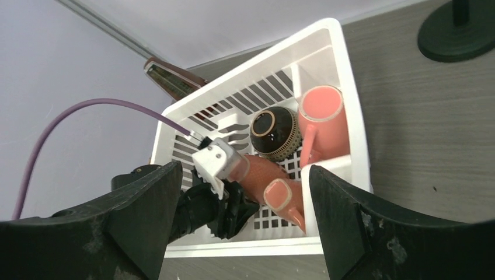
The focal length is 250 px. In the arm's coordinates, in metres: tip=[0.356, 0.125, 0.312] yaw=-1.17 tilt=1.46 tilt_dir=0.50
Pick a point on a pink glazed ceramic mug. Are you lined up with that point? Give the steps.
Pink glazed ceramic mug: at (322, 111)
Spot straight below the gripper: (378, 239)
Gap right in the image ≈ 0.002 m
Gap up in the image ≈ 0.135 m
Image right, in the arm's axes = (cos(yaw), sin(yaw)) = (cos(-1.17), sin(-1.17)) = (0.390, -0.921)
Image up, in the arm's axes = (-sin(yaw), cos(yaw)) = (0.921, 0.390)
Move = gap right × image right + gap up × image up = 0.002 × (0.390, -0.921) + 0.135 × (0.921, 0.390) = (0.125, 0.051) m
Goal = tip + move = (0.356, 0.125) + (0.125, 0.051) = (0.481, 0.176) m
Distance to move = √(0.125² + 0.051²) = 0.135 m
Lined up (within 0.02 m)? 0.135 ≥ 0.02, so no
